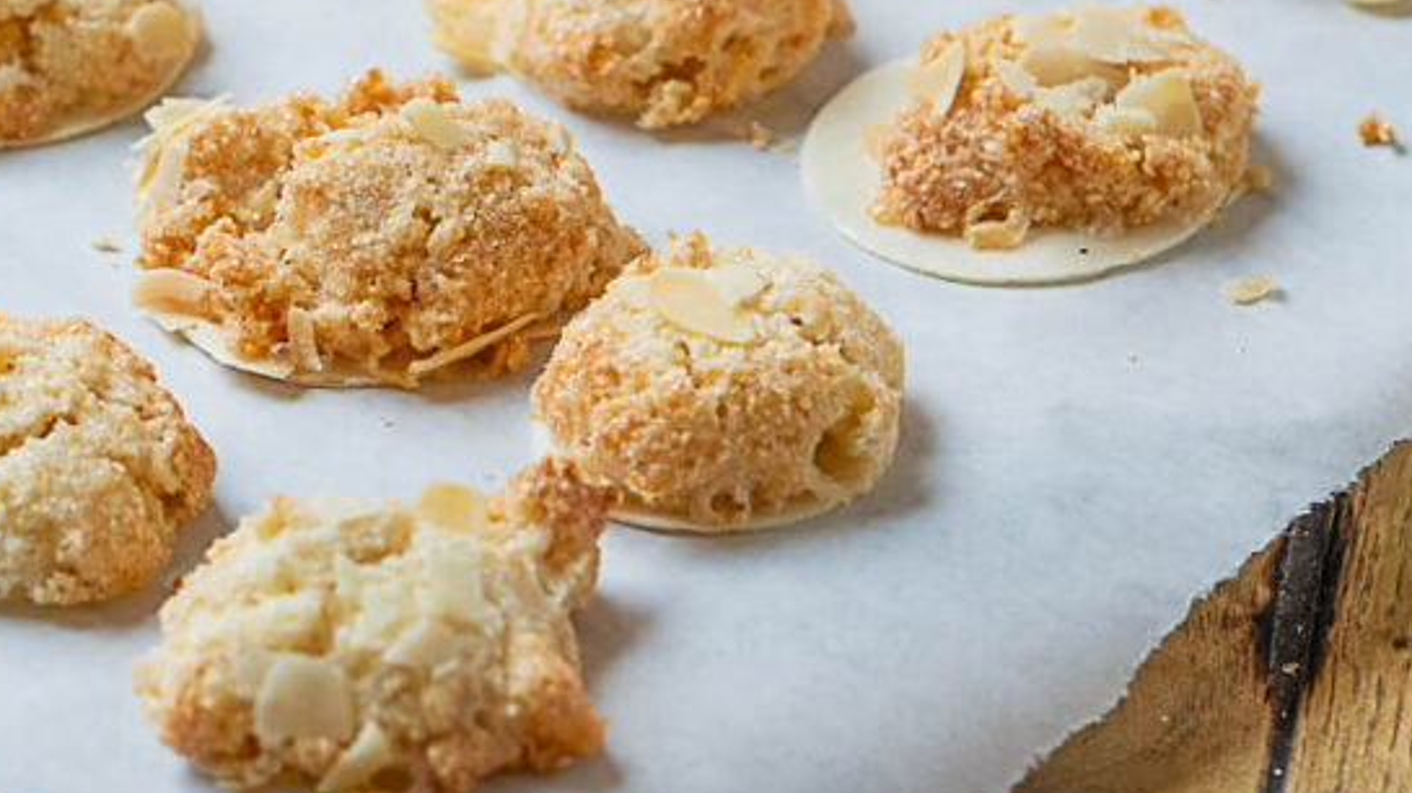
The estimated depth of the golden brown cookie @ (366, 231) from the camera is 57.3 cm.
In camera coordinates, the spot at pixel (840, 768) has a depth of 52.5 cm.
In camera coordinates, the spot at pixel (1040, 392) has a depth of 56.8 cm.
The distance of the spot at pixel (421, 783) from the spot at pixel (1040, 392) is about 8.7 cm.
